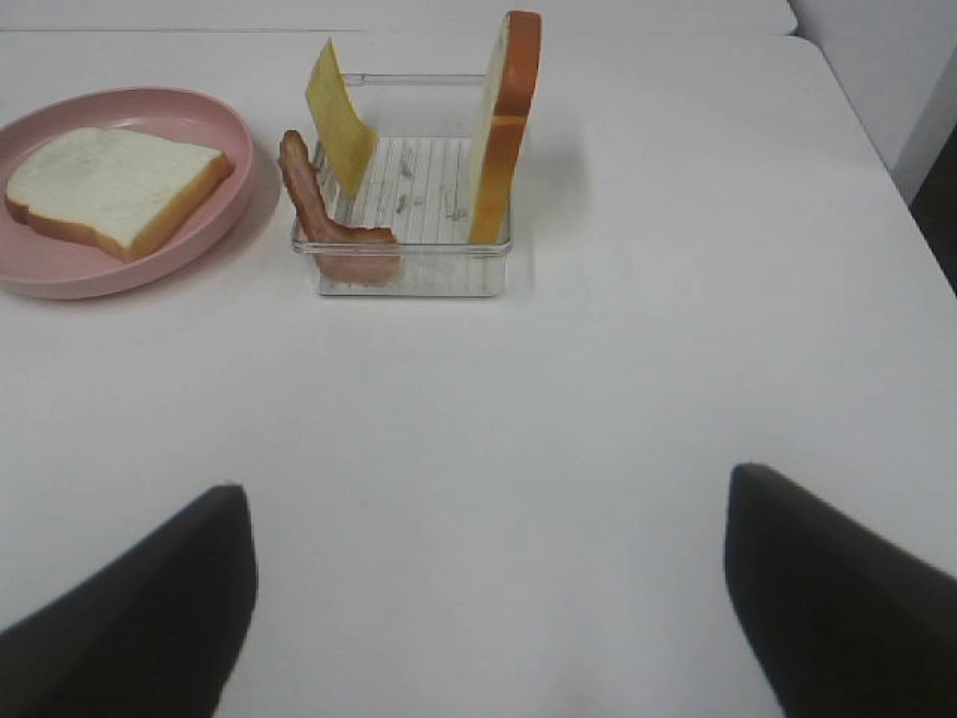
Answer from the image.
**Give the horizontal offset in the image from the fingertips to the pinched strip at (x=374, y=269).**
left 57 millimetres

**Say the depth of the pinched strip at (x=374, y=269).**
462 millimetres

